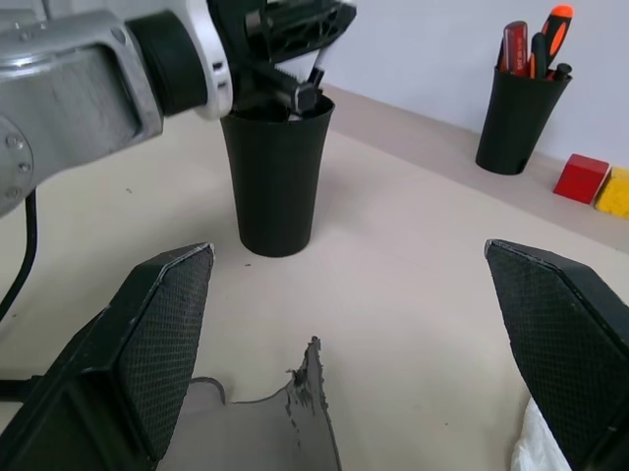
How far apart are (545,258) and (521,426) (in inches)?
6.41

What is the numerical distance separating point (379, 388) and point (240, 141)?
16.2 cm

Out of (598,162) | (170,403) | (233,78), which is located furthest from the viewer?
(598,162)

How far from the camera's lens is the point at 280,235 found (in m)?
0.292

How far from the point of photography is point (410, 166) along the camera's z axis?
46.8 centimetres

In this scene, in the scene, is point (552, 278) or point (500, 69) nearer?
point (552, 278)

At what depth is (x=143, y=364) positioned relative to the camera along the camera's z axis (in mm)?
63

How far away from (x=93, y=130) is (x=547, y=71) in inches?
17.73

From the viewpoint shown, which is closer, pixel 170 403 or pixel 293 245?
pixel 170 403

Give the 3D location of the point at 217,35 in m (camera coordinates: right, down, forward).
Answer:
(-0.044, -0.094, 0.181)

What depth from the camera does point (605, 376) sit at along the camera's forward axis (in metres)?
0.060

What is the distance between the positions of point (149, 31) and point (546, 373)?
19.1cm

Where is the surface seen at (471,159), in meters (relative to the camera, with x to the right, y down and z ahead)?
(0.206, -0.097, 0.496)

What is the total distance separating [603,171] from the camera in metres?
0.403

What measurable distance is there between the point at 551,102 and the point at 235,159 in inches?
14.30

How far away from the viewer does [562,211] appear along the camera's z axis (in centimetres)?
39.6

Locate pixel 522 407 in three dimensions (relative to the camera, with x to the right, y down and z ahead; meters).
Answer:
(0.113, 0.093, 0.206)

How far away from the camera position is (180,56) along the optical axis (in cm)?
17.4

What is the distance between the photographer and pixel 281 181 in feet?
0.853

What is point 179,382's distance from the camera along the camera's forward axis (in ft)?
0.254

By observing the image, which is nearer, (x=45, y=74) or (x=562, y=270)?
(x=562, y=270)

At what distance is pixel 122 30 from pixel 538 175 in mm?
474

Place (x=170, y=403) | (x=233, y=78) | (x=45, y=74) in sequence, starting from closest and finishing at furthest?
(x=170, y=403), (x=45, y=74), (x=233, y=78)
